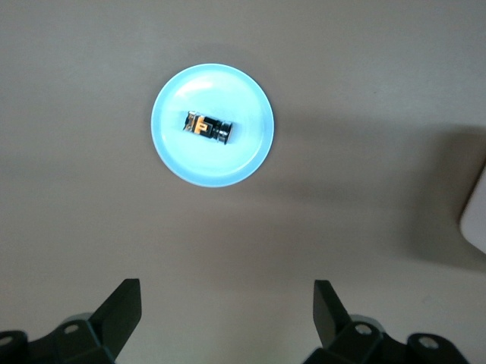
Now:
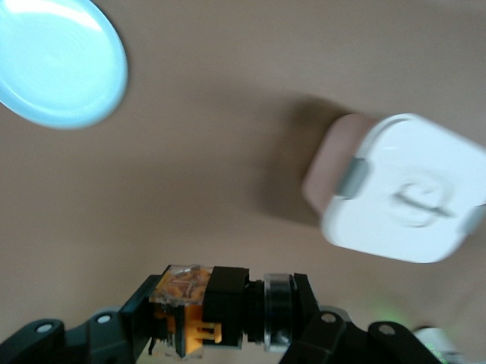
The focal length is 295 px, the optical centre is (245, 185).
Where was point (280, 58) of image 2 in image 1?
[424, 91]
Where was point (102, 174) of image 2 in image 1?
[250, 227]
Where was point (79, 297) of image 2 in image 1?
[226, 349]
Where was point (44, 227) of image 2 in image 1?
[198, 280]
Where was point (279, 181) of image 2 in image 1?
[430, 221]
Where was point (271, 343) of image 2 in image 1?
moved
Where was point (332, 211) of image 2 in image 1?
out of view
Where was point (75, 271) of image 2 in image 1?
[223, 322]
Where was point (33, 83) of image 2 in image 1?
[195, 152]
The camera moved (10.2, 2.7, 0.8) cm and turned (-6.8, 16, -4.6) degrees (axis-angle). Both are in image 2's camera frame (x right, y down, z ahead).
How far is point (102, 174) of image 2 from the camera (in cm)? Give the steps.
In image 1: (250, 227)
Lens distortion: small
With the camera's turn undone = (250, 227) rotated by (6.8, -16, 4.6) degrees = (164, 189)
Shift in x = 164 − 102 = 62 px
Pixels from centre = 164 − 245 = -81 px
Depth = (focal length × move right − pixels from centre × move ahead) ÷ shift = (295 × 10.2 − (-81) × 0.8) ÷ 62 = (3009 − (-64.8)) ÷ 62 = 3073.8 ÷ 62 = 49.6 cm
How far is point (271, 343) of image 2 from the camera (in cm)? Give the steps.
In image 1: it moved, so can't triangulate
Depth ≈ 12.3 cm
